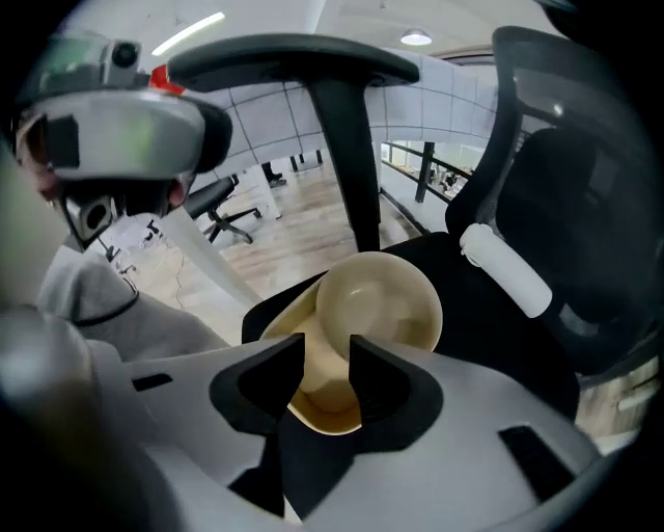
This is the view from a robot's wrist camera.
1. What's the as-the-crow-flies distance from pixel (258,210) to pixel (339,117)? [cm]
Roughly 164.1 cm in a straight line.
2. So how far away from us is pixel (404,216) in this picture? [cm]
105.7 cm, roughly.
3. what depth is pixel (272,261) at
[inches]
40.2 in from the camera.
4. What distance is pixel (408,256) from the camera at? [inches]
I'd say 11.0 in.
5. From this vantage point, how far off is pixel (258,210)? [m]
I'd estimate 1.548 m.
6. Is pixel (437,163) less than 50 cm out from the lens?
No
